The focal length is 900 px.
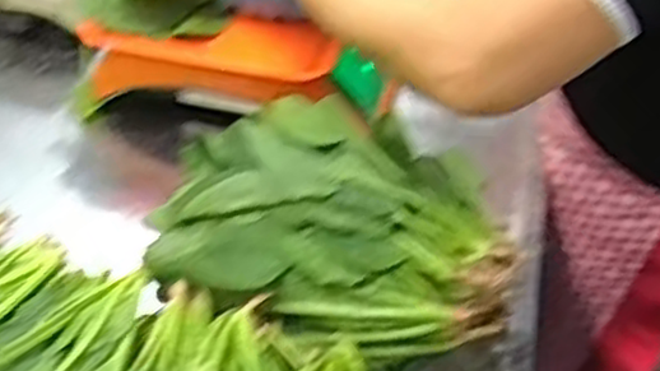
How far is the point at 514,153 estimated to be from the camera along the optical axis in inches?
34.79

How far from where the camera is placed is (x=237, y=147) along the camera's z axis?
0.704 m

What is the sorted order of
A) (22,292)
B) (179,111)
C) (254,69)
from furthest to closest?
1. (179,111)
2. (254,69)
3. (22,292)

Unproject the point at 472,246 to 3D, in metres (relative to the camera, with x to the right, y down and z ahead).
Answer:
(0.103, 0.044, 0.660)

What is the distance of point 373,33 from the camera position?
0.602 metres

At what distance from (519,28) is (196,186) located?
0.884 feet

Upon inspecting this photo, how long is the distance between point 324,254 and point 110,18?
0.305 m

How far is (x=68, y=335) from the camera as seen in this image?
24.23 inches

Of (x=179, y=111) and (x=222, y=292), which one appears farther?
(x=179, y=111)

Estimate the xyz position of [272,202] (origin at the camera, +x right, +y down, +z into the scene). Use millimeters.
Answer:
(-43, 12, 671)

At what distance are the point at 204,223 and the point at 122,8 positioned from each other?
23.6 cm

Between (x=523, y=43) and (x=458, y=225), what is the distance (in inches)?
6.31

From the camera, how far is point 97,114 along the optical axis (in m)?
0.889

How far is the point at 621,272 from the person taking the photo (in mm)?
850

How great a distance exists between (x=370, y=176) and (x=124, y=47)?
0.919 feet

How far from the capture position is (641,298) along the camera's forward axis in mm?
856

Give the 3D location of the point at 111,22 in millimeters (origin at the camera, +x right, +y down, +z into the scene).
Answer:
(-194, -145, 794)

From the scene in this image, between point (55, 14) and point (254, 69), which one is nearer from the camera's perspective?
point (254, 69)

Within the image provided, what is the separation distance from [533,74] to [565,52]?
23mm

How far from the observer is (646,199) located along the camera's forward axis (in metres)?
0.806

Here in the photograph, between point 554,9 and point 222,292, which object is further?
point 222,292

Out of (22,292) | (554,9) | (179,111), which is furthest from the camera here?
(179,111)

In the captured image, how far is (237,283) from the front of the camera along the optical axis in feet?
2.152
